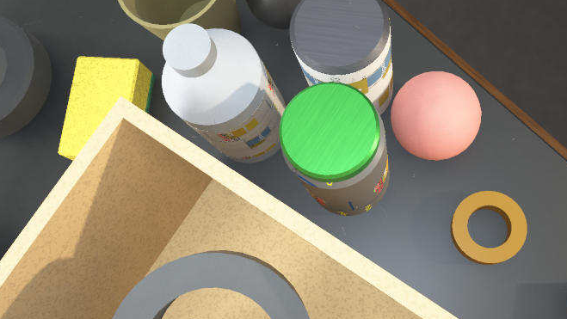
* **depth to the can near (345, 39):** 38.6 cm
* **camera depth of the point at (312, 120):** 36.1 cm
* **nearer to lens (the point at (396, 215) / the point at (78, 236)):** The point at (78, 236)
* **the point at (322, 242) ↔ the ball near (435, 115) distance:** 15.9 cm
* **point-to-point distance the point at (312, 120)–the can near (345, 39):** 6.3 cm
